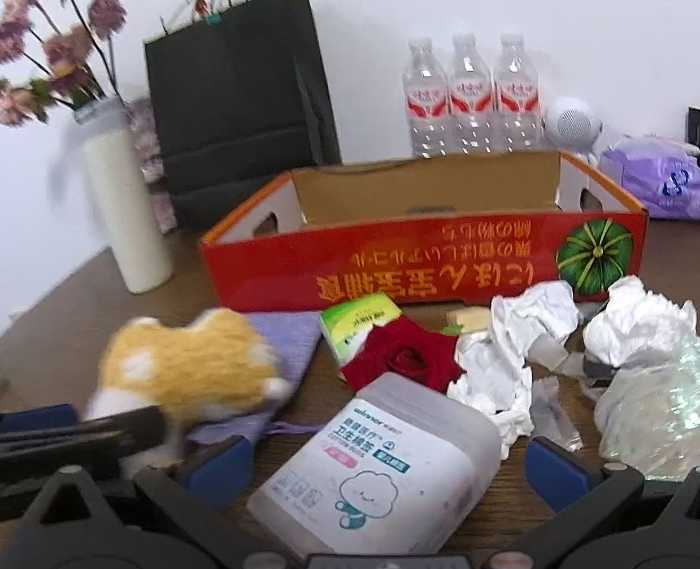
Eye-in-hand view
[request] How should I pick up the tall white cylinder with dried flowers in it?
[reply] Grip its body gently, keep it upright
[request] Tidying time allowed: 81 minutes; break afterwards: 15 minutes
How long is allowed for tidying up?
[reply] 81 minutes
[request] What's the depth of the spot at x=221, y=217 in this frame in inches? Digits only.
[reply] 23.9
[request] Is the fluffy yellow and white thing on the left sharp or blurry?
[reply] Blurry
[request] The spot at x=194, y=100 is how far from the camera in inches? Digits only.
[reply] 21.3
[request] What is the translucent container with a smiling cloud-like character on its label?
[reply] A box of cotton buds
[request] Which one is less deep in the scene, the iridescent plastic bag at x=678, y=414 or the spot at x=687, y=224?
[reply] iridescent plastic bag at x=678, y=414
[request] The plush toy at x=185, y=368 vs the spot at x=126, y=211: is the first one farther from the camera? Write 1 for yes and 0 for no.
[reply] 0
